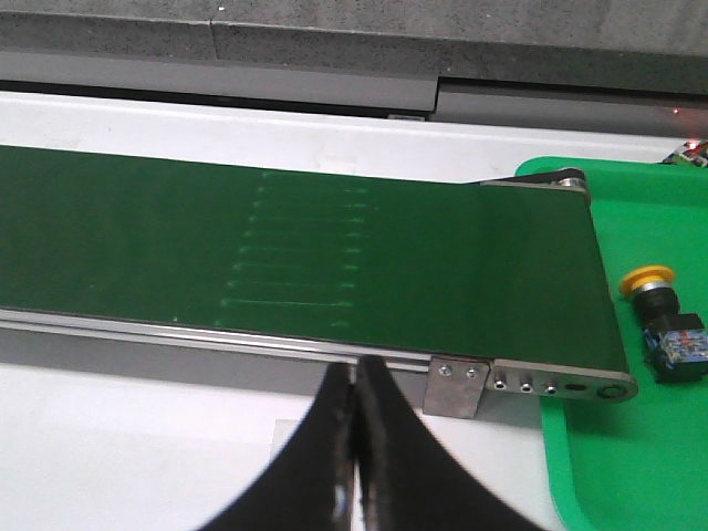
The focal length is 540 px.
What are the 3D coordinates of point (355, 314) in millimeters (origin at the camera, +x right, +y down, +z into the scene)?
(3, 37, 327)

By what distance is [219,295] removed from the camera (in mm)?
335

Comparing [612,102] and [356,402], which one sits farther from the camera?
[612,102]

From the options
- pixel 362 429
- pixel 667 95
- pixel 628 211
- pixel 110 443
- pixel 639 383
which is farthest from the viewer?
pixel 667 95

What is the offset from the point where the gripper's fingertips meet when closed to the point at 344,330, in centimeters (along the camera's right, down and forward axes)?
(-0.6, 1.4, 20.3)

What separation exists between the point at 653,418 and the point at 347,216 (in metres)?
0.24

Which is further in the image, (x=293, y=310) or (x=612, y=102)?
(x=612, y=102)

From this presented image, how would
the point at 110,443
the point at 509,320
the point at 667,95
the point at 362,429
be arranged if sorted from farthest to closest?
the point at 667,95 → the point at 110,443 → the point at 509,320 → the point at 362,429

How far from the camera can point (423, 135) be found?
0.56 meters

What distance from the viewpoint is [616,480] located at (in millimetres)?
330

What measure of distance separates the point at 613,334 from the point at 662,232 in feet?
0.64

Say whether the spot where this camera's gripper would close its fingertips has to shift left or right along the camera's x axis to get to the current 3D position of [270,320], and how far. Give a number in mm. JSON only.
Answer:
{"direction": "left", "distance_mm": 51}

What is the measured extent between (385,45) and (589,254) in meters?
0.27

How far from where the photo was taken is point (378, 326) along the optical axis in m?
0.32

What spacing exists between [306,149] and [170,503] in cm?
33.9

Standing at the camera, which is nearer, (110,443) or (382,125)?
(110,443)

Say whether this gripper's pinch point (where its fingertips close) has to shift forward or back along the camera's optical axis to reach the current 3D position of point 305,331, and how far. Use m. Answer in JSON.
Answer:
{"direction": "forward", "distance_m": 0.203}

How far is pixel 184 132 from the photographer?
0.56 meters

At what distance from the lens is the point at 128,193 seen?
39.4 centimetres

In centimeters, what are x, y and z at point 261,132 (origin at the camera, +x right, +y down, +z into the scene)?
(-9.1, -12.4, 56.1)

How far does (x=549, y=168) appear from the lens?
0.48m

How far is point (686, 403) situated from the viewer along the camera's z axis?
0.36m

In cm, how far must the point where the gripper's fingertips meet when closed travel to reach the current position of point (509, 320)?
22.7

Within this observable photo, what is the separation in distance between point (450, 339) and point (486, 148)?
0.29 metres

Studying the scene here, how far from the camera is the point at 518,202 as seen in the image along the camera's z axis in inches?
15.41

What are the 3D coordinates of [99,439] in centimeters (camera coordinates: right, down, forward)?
(-15.9, 11.9, 34.9)
